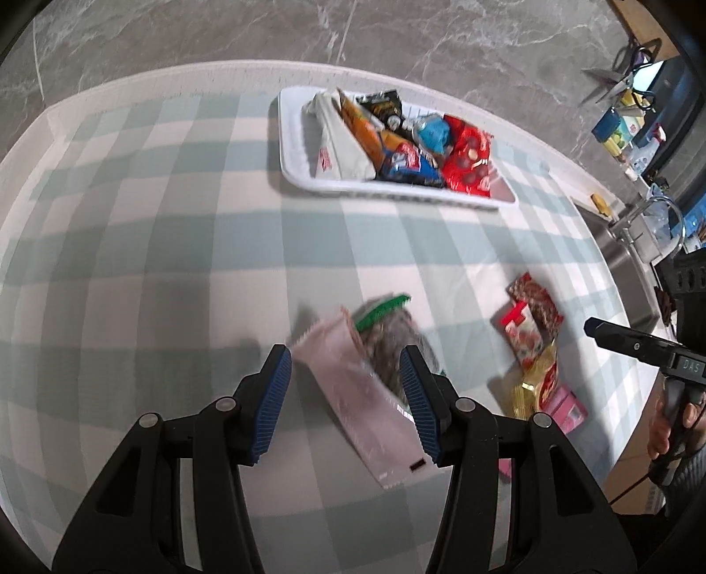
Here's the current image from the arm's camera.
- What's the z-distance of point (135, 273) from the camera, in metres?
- 0.156 metres
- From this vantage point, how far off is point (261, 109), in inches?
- 11.1 inches
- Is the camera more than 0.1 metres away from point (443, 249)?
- yes
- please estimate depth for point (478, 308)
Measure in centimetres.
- 21.9 centimetres
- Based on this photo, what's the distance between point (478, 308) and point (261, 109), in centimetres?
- 33.3 centimetres
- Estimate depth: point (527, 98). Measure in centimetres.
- 32.6 centimetres
